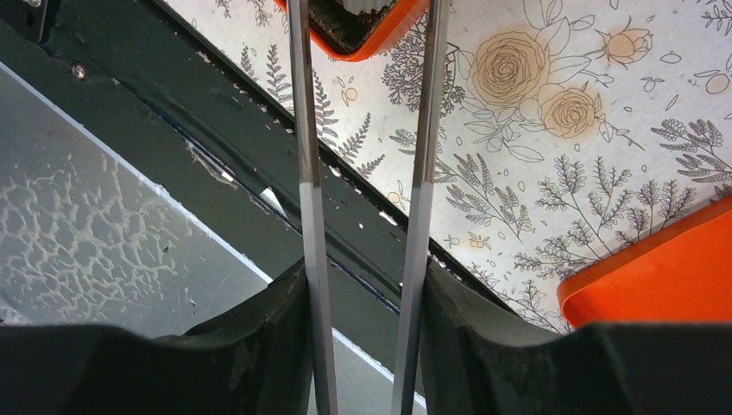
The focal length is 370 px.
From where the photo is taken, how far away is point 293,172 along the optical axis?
26.6 cm

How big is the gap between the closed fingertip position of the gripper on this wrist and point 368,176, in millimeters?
112

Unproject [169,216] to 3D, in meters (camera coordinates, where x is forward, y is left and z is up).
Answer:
(0.316, 0.170, -0.004)

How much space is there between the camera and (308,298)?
109 millimetres

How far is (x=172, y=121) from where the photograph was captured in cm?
27.2

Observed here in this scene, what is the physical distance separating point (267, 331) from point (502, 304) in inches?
9.31

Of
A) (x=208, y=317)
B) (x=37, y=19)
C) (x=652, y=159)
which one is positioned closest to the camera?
(x=652, y=159)

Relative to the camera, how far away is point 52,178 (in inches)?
13.19

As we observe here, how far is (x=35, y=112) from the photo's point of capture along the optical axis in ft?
0.99

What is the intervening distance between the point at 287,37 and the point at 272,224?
135 millimetres

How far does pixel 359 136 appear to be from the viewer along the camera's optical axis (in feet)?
0.79

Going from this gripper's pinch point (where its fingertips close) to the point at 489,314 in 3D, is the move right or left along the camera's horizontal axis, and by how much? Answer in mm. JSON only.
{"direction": "right", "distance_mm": 27}

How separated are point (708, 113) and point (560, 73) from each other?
75 mm

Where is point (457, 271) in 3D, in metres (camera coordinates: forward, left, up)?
(0.270, -0.063, -0.043)

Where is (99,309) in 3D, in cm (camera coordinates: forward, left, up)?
(41.6, 30.4, -11.0)

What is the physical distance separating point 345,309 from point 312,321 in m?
0.20

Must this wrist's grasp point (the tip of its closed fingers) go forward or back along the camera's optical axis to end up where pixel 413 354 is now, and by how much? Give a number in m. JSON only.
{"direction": "back", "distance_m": 0.031}

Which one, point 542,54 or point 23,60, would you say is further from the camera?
point 23,60

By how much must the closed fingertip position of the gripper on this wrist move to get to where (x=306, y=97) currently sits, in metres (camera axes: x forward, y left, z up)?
(-0.043, 0.017, 0.051)

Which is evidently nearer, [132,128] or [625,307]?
[625,307]

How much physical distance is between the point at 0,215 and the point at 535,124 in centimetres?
50.9

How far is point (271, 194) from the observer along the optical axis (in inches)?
10.98

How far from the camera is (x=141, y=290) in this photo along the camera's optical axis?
377 mm

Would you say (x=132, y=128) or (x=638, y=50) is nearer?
(x=638, y=50)

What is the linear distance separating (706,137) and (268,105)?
0.822ft

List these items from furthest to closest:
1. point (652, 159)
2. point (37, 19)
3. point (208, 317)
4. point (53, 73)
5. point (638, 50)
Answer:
point (208, 317)
point (53, 73)
point (37, 19)
point (652, 159)
point (638, 50)

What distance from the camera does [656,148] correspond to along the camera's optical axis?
20.0 cm
